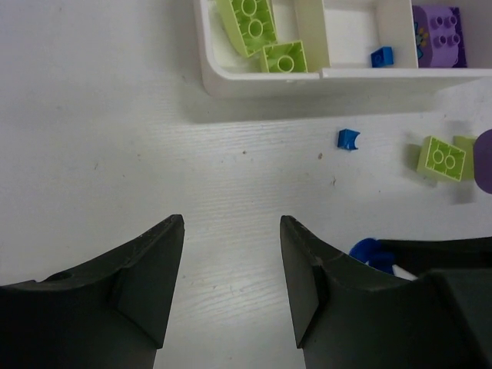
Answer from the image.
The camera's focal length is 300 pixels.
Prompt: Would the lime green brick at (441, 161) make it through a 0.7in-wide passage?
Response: No.

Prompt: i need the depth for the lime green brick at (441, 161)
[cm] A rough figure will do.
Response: The camera is 28cm from the lime green brick at (441, 161).

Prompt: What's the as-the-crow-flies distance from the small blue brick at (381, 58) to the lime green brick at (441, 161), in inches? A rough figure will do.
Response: About 4in, straight-line.

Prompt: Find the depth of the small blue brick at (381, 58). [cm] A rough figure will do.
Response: Estimated at 27cm.

